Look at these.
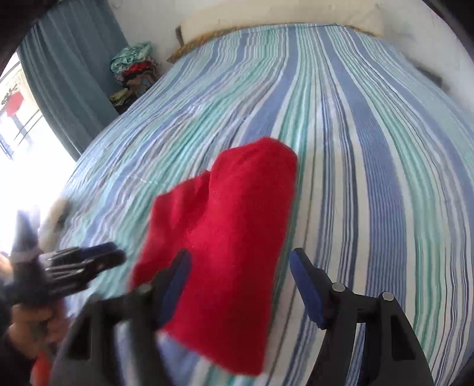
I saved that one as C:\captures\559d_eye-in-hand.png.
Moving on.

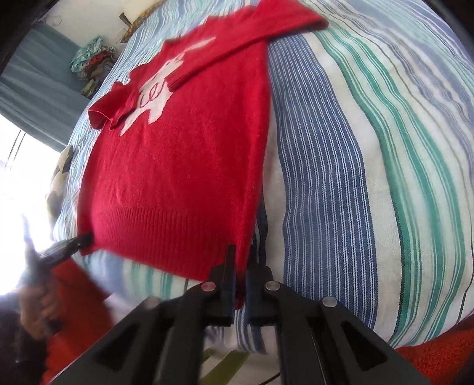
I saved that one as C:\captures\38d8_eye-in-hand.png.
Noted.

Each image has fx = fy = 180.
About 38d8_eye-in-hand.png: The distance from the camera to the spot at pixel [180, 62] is 22 cm.
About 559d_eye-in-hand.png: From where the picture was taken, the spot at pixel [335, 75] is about 41 cm away.
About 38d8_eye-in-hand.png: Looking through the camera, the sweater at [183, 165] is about 14 cm away.
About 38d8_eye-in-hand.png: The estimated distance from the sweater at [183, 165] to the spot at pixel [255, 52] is 15 cm.
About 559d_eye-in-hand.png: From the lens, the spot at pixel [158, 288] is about 7 cm away.
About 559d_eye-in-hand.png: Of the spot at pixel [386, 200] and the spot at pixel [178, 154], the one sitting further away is the spot at pixel [178, 154].
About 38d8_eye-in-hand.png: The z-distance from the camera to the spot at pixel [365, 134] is 9 cm.
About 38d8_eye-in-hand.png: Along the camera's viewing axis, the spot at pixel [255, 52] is 15 cm out.
